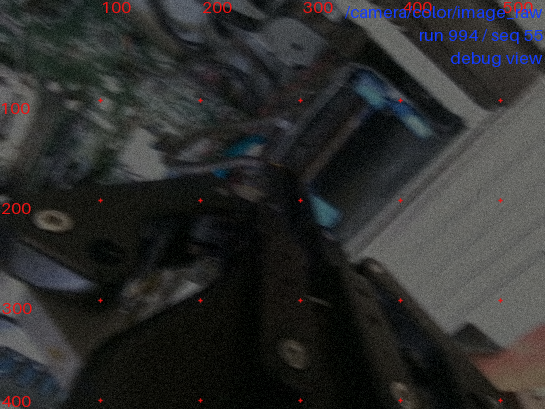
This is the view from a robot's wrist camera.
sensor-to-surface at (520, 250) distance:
39 centimeters
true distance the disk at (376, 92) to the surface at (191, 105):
20 centimeters
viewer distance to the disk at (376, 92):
18 centimeters
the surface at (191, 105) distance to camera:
33 centimeters
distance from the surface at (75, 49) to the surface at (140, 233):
31 centimeters
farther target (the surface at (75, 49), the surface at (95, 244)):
The surface at (75, 49)
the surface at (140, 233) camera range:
8 centimeters
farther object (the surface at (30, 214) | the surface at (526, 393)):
The surface at (526, 393)
